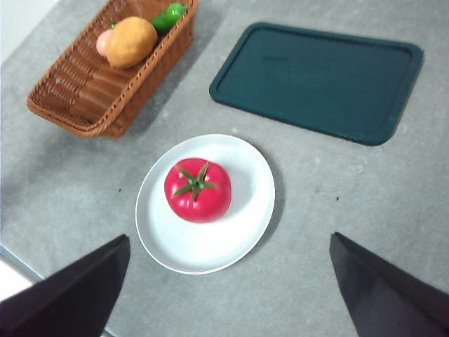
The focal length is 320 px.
the tomato @ (x=198, y=189) lateral side - left
depth of the tomato @ (x=198, y=189) - 357 mm
